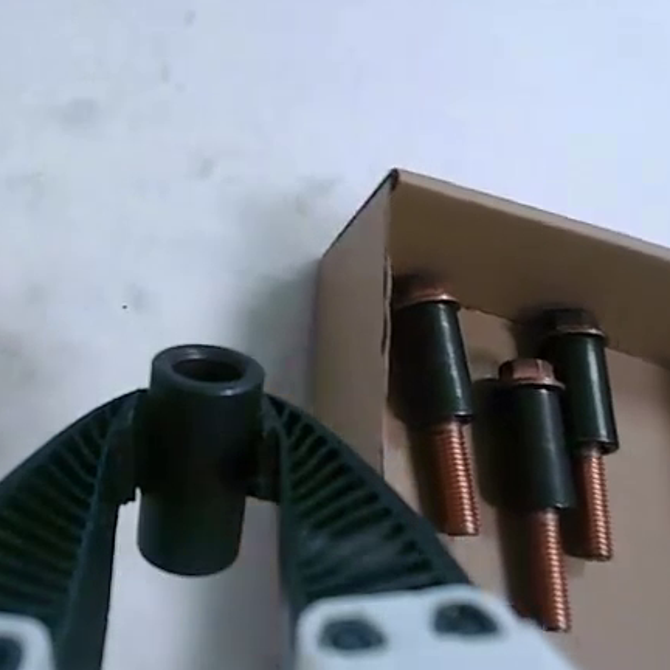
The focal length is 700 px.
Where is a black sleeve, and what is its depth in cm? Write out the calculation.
Pixel: (197, 478)
Edges: (205, 346), (205, 576)
Span in pixels = 576 − 346 = 230 px
True span ≈ 4.2 cm
Depth = focal length × true span / span in pixels = 700 × 4.2 / 230 = 12.8 cm
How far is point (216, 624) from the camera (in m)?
0.17
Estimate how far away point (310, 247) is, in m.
0.23
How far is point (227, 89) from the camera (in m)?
0.25
